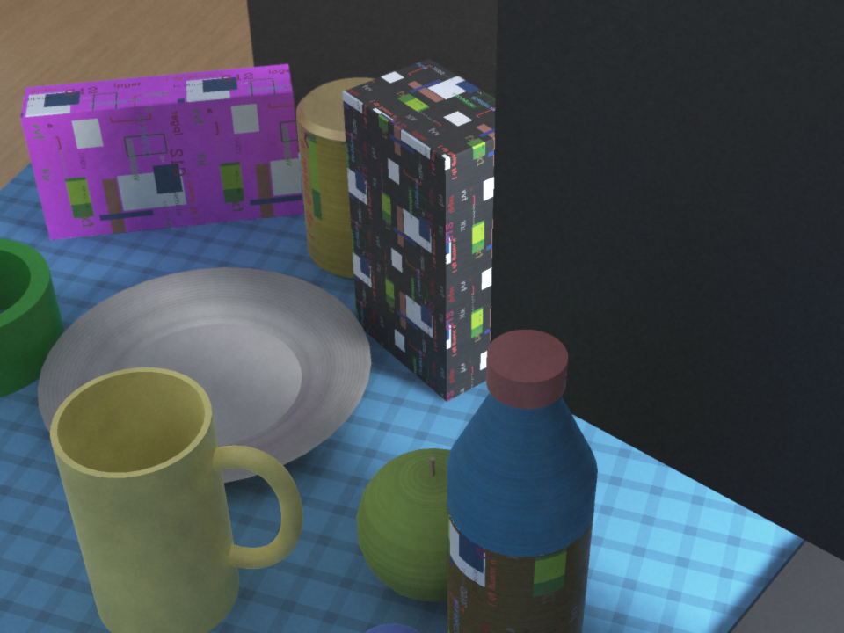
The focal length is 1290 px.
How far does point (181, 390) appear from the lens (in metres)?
0.588

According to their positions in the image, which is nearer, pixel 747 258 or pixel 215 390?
pixel 747 258

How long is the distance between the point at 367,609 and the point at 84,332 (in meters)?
0.262

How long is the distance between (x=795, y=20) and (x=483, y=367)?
0.348 meters

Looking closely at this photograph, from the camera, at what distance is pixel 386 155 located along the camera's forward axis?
26.71 inches

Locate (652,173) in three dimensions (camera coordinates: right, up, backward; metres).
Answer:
(0.090, 0.056, -0.504)

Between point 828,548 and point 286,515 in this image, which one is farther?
point 286,515

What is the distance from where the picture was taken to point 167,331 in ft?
2.567

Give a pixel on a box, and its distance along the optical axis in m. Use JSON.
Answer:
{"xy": [423, 220], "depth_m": 0.674}

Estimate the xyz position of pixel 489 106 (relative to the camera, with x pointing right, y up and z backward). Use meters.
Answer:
(0.035, 0.110, -0.673)

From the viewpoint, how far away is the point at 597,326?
56.8cm

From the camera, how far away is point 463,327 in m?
0.710

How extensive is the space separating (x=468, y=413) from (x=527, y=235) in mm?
185

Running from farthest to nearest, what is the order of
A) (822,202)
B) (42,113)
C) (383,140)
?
(42,113) → (383,140) → (822,202)

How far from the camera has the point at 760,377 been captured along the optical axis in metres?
0.519

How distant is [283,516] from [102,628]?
0.363ft

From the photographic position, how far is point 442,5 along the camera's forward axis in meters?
1.187

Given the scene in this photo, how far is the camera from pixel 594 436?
0.713 metres

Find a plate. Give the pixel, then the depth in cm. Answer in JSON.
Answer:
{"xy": [235, 346], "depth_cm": 77.1}
